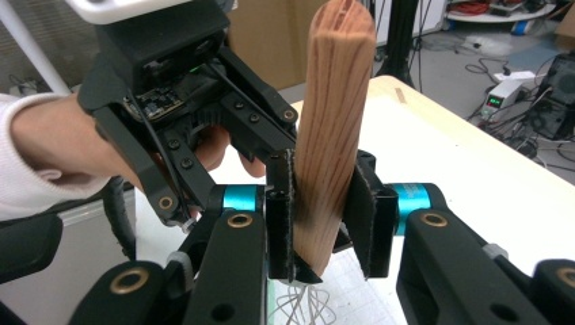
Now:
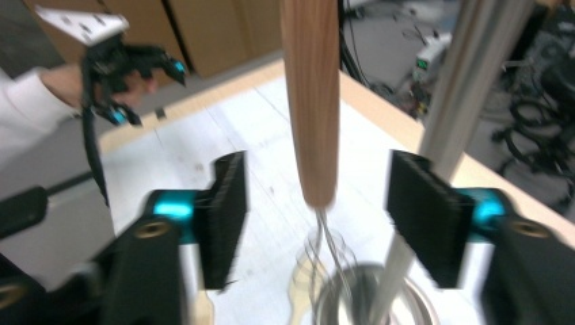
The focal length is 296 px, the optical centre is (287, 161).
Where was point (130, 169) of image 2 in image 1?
hidden
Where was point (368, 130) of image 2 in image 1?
[499, 187]
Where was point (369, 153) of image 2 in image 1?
[511, 224]
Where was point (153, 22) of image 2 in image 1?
hidden
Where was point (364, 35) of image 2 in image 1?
[422, 67]
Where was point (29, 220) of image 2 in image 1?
[32, 264]
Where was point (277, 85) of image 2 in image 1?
hidden
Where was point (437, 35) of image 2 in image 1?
[508, 73]
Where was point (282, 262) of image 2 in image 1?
out of view
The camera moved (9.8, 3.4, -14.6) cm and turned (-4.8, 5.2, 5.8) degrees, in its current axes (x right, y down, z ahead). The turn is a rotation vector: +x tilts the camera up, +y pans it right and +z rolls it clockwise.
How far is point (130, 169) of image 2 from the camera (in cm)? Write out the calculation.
In image 1: hidden, so can't triangulate
Estimated depth ≈ 57.9 cm
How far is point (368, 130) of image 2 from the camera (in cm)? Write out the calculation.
In image 1: (499, 187)
Lens distortion: small
Without the rotation = (499, 187) rotated by (4.8, -5.2, -5.8) degrees = (461, 142)
Parallax in x = 461 − 368 = 93 px
Pixels from centre = 461 − 287 = 174 px
Depth = (focal length × move right − pixels from centre × move ahead) / parallax = (296 × 9.8 − 174 × (-14.6)) / 93 = (2900.8 − (-2540.4)) / 93 = 5441.2 / 93 = 58.5 cm
